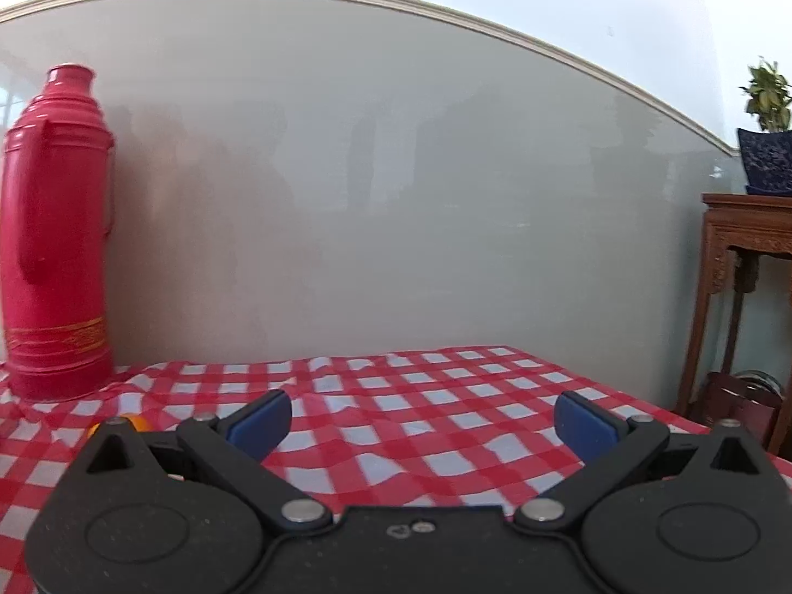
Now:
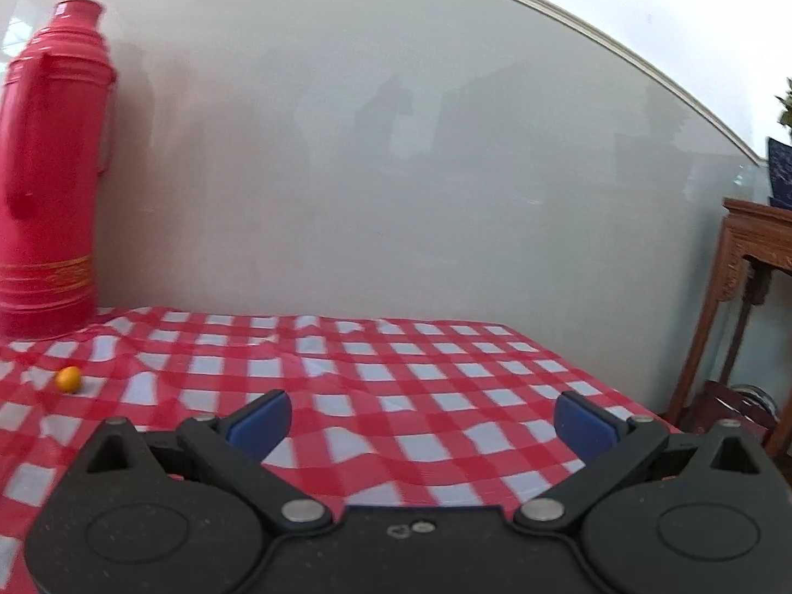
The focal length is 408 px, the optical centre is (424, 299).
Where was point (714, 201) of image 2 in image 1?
[694, 198]
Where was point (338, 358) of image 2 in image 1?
[356, 393]
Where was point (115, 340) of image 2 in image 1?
[140, 396]
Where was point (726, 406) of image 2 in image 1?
[732, 394]
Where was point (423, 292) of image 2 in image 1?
[426, 323]
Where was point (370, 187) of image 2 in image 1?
[365, 229]
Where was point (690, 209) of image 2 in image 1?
[671, 210]
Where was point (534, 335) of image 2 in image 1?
[536, 351]
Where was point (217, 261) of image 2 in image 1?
[227, 312]
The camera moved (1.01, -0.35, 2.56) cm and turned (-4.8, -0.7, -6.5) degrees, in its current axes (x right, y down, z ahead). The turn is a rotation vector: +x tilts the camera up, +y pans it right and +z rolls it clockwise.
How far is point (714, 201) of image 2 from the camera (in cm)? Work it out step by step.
Match in image 1: (694, 198)
Lens distortion: too large to triangulate
Depth ~ 81.5 cm
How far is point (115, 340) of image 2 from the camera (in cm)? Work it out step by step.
Match in image 1: (140, 396)
Lens distortion: too large to triangulate
Depth ~ 30.1 cm
